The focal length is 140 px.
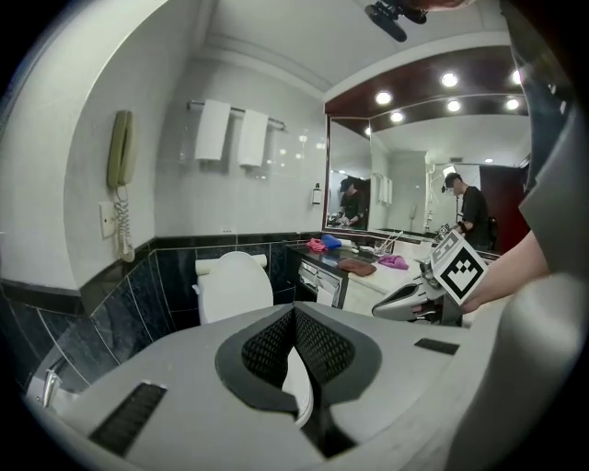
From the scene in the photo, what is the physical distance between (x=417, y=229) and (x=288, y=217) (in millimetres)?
1230

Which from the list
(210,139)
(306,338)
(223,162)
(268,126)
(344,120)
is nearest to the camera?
(306,338)

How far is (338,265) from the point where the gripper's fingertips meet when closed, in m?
0.56

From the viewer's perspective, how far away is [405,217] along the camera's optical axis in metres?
1.07

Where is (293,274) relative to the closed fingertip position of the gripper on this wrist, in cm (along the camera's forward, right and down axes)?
(84.5, -0.4, 23.2)

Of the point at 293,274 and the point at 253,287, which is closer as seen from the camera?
the point at 253,287

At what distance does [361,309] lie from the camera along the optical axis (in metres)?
0.52

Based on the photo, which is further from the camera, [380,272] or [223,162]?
[223,162]

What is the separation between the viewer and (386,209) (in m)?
1.09

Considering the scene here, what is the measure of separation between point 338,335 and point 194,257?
0.85 m

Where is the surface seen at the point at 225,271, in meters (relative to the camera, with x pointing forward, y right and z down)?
(0.603, -0.316, 0.177)

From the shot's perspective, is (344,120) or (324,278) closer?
(324,278)

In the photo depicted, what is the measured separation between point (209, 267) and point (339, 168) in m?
1.21

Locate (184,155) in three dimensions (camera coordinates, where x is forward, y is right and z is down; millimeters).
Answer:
(567, -569, -414)

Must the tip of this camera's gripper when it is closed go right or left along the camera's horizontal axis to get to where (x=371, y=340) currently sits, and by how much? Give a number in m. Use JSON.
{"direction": "right", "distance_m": 0.030}

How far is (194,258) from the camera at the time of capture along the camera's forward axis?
687 millimetres

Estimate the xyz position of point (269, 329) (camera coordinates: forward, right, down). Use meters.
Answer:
(0.074, -0.014, 0.058)

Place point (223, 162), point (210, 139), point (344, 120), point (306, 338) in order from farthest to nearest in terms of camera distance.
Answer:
point (344, 120), point (223, 162), point (210, 139), point (306, 338)

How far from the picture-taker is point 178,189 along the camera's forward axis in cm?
58.6

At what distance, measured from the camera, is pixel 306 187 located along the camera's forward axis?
1.03 metres

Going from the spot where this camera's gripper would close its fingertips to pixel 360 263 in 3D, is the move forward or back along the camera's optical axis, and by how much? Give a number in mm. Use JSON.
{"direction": "forward", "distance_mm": 470}

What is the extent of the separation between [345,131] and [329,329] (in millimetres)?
1441

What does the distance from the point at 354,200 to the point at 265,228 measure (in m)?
0.78

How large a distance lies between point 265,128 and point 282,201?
18.80 inches

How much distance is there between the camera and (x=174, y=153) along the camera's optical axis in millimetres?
534

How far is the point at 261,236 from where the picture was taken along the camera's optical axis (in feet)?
2.94

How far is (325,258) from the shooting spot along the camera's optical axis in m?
0.76
